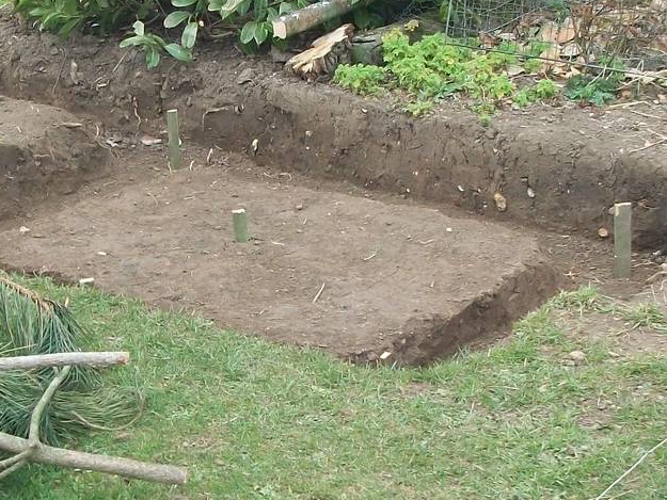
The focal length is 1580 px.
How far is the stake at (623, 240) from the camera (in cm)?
489.1
